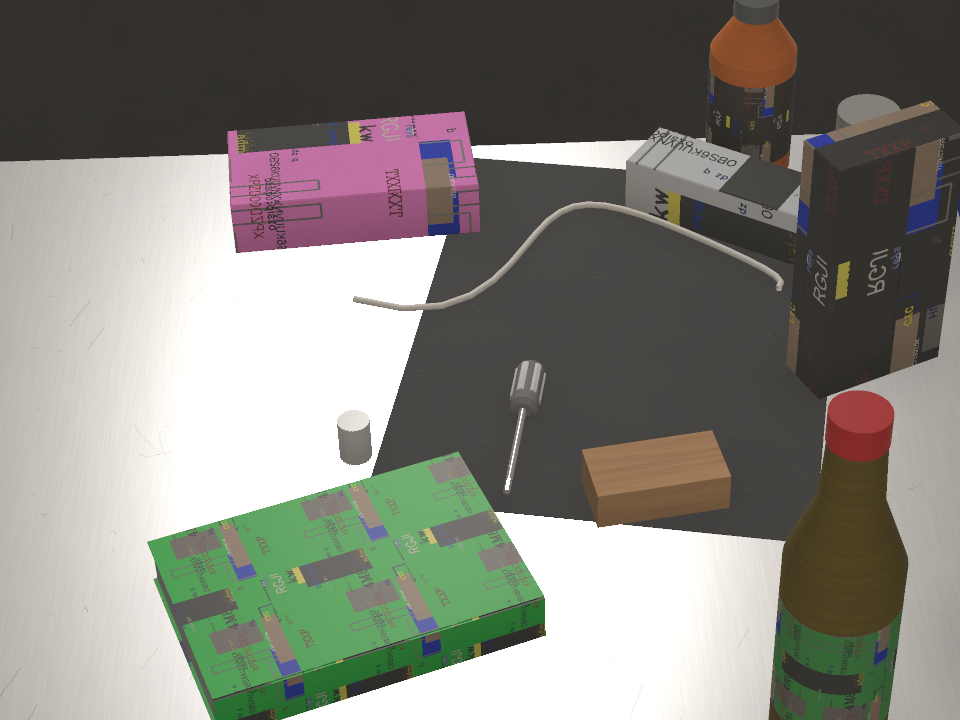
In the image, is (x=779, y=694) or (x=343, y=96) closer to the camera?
(x=779, y=694)

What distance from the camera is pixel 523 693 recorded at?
3.899 ft

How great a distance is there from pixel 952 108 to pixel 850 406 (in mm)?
1021

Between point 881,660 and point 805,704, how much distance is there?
4.6 cm

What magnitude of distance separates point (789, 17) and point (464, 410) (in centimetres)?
68.7

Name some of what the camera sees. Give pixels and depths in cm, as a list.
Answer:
- screwdriver (524, 405): 134.9 cm
- cap (354, 437): 131.8 cm

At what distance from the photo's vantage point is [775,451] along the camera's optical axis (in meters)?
1.331

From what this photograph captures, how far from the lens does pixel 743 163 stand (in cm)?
149.3

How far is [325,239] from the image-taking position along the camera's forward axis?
59.01 inches

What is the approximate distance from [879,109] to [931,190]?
0.248 metres

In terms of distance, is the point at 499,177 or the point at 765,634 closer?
the point at 765,634

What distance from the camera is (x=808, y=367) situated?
4.478 feet

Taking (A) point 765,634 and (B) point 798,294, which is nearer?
(A) point 765,634

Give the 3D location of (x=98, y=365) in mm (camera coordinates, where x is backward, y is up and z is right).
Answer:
(-1412, -3, -242)

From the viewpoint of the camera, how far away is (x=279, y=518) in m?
1.254

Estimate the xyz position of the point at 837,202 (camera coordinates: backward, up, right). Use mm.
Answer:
(-1271, 90, 205)

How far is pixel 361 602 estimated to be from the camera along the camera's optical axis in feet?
3.941

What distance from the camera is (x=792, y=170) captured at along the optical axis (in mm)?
1485
